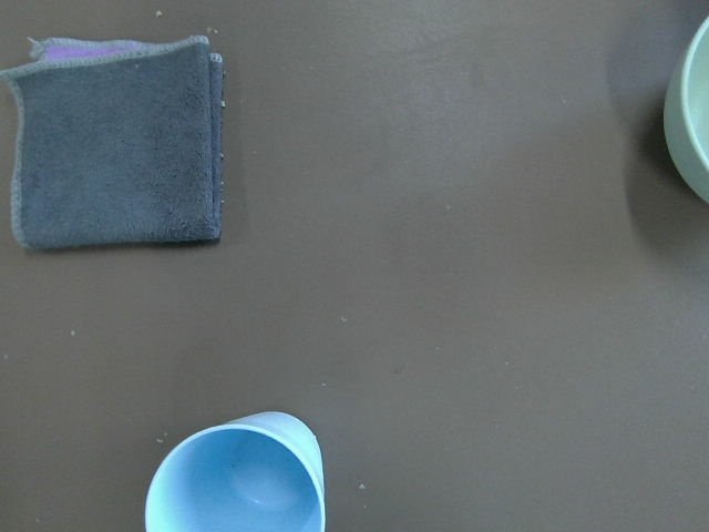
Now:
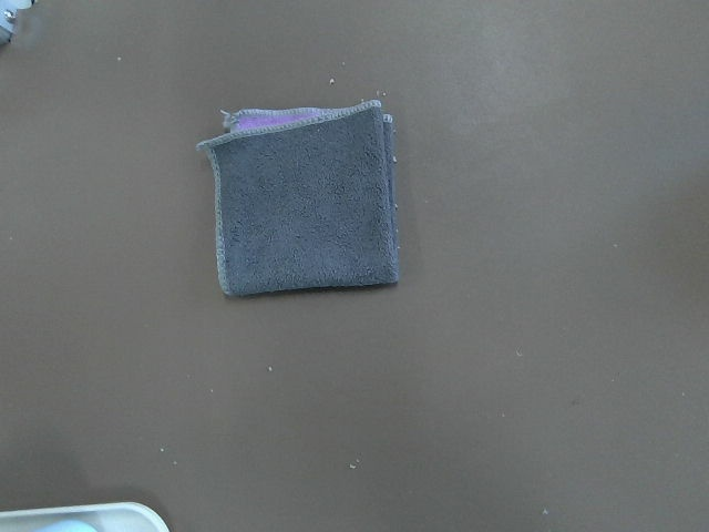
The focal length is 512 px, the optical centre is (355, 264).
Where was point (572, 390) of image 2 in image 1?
[395, 358]
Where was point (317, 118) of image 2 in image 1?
[136, 52]
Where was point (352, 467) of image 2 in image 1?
[159, 441]
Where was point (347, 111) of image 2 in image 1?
[170, 46]
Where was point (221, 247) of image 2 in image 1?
[17, 193]
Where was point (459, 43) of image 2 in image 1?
out of view
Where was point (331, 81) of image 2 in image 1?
[158, 13]
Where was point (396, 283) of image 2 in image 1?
[217, 240]
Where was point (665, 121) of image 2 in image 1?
[506, 78]
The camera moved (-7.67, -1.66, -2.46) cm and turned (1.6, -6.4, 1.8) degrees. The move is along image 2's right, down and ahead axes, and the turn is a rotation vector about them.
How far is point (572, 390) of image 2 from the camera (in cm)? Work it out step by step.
Match in image 1: (395, 358)
Lens distortion: small
Without the rotation = (395, 358) rotated by (-1.6, 6.4, -1.8) degrees = (457, 372)
Parallax in x = 457 - 572 = -115 px
Pixels from centre = 457 - 355 = 102 px
Depth = (focal length · move right - pixels from centre · move ahead) / parallax = (512 · (-7.67) - 102 · (-2.46)) / (-115) = (-3927.04 - (-250.92)) / (-115) = -3676.12 / (-115) = 32.0 cm
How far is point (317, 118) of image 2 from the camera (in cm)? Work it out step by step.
Match in image 1: (136, 52)
Lens distortion: small
Without the rotation = (136, 52) rotated by (-1.6, 6.4, -1.8) degrees = (197, 82)
Parallax in x = 197 - 317 = -120 px
Pixels from centre = 197 - 355 = -158 px
Depth = (focal length · move right - pixels from centre · move ahead) / parallax = (512 · (-7.67) - (-158) · (-2.46)) / (-120) = (-3927.04 - 388.68) / (-120) = -4315.72 / (-120) = 36.0 cm
